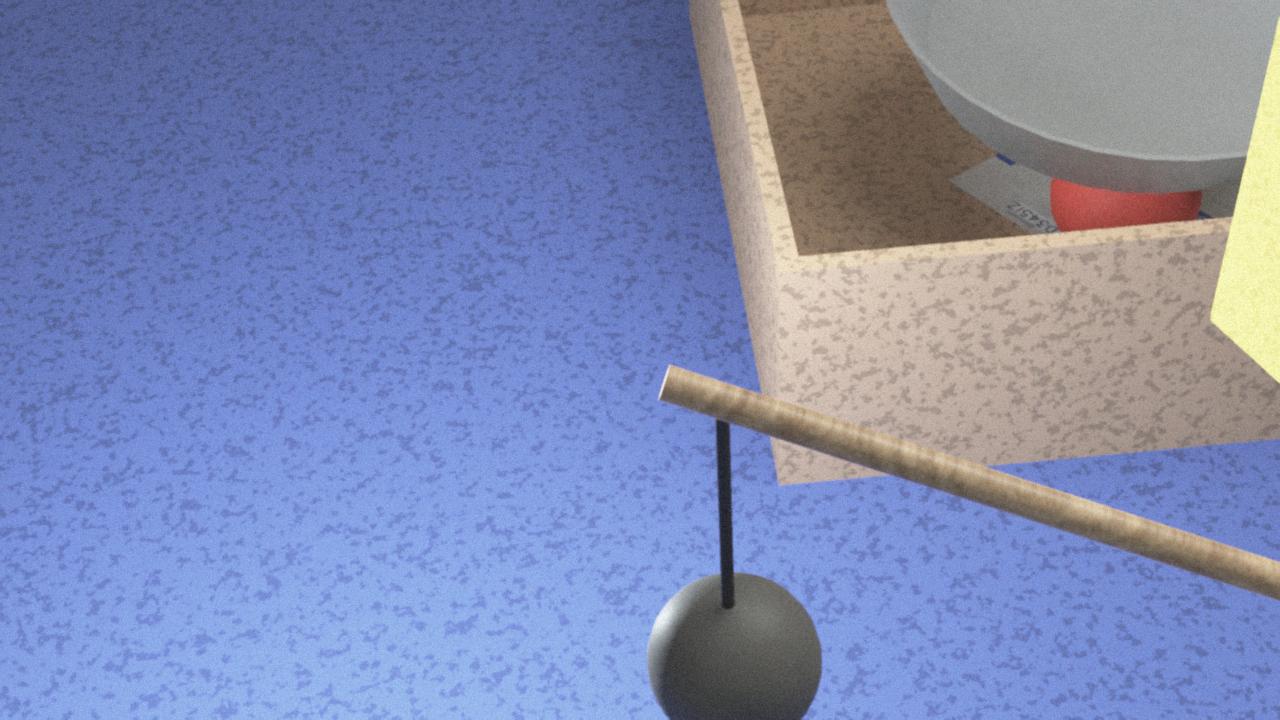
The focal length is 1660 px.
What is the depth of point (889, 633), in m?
0.662
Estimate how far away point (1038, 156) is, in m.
0.743
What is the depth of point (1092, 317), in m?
0.673
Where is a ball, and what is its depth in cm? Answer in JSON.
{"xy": [734, 653], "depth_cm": 25.3}
